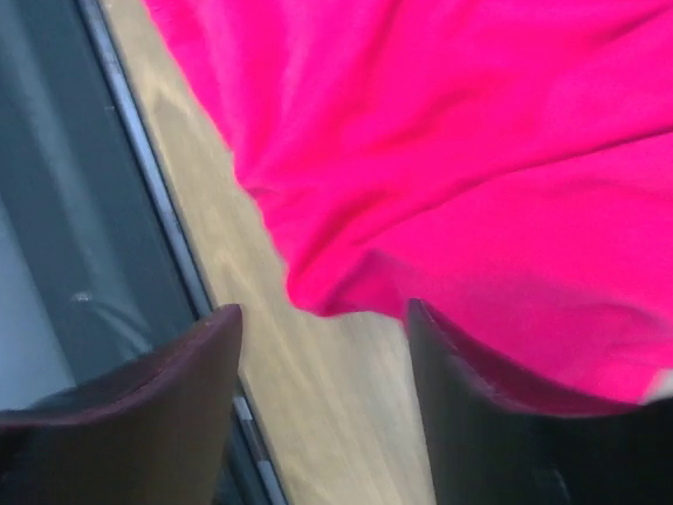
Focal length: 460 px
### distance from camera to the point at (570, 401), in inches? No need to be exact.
Looks like 3 inches.

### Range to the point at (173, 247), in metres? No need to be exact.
The point at (173, 247) sits about 0.29 metres away.

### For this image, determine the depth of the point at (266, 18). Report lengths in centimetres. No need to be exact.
22 centimetres or so.

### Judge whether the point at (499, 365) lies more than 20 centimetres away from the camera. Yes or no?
No.

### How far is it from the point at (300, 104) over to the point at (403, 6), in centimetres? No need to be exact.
I get 6 centimetres.

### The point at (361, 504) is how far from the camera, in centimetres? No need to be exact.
I'd say 27 centimetres.

